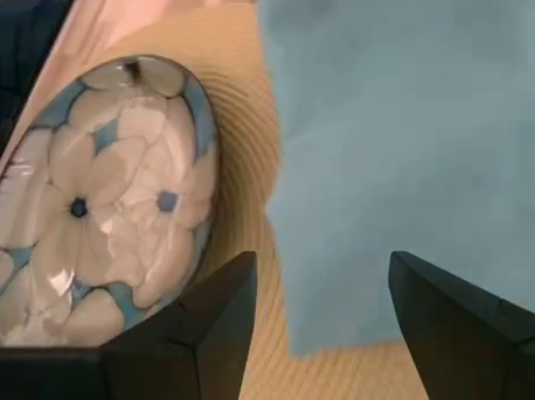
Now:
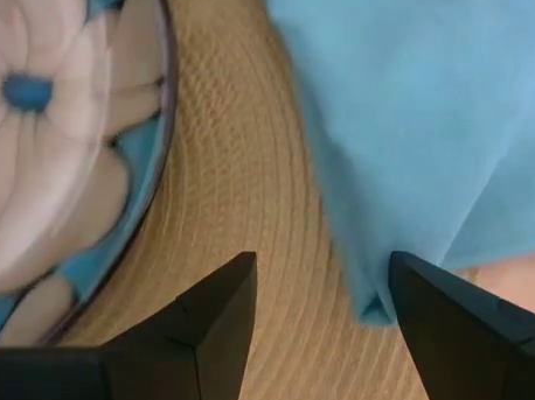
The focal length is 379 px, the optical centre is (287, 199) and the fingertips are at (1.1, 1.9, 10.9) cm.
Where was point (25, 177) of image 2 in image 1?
[160, 248]
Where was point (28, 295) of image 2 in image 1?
[149, 311]
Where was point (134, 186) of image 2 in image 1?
[195, 255]
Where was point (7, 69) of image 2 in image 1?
[161, 190]
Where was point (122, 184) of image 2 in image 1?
[190, 253]
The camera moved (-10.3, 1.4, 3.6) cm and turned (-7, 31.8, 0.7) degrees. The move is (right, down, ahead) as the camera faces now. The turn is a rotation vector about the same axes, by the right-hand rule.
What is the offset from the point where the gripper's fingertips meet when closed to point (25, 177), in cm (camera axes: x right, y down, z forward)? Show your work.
In image 1: (160, 248)
Lens distortion: small
Without the rotation = (160, 248) rotated by (7, -31.8, -0.7) degrees = (-165, 216)
Disparity in x = -165 − 25 = -190 px
Pixels from centre = -165 − 287 = -452 px
Depth = (focal length × move right − pixels from centre × move ahead) ÷ disparity = (379 × (-10.3) − (-452) × 3.6) ÷ (-190) = (-3903.7 − (-1627.2)) ÷ (-190) = -2276.5 ÷ (-190) = 12.0 cm
Right of the camera = (x − centre x) × depth ÷ focal length = (25 − 287) × 12.0 ÷ 379 = -8.3 cm
Down from the camera = (y − centre y) × depth ÷ focal length = (177 − 199) × 12.0 ÷ 379 = -0.7 cm
Offset = (right, down, depth) − fingertips = (-8.3, -0.7, 12.0) − (1.1, 1.9, 10.9) = (-9.4, -2.6, 1.1) cm
Between the fingers? no
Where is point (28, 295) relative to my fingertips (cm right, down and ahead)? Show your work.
In image 1: (149, 311)
Lens distortion: small
Without the rotation = (149, 311) rotated by (7, -31.8, -0.7) degrees = (-178, 308)
Disparity in x = -178 − 28 = -206 px
Pixels from centre = -178 − 287 = -465 px
Depth = (focal length × move right − pixels from centre × move ahead) ÷ disparity = (379 × (-10.3) − (-465) × 3.6) ÷ (-206) = (-3903.7 − (-1674)) ÷ (-206) = -2229.7 ÷ (-206) = 10.8 cm
Right of the camera = (x − centre x) × depth ÷ focal length = (28 − 287) × 10.8 ÷ 379 = -7.4 cm
Down from the camera = (y − centre y) × depth ÷ focal length = (295 − 199) × 10.8 ÷ 379 = 2.7 cm
Offset = (right, down, depth) − fingertips = (-7.4, 2.7, 10.8) − (1.1, 1.9, 10.9) = (-8.5, 0.8, -0.1) cm
Between the fingers? no
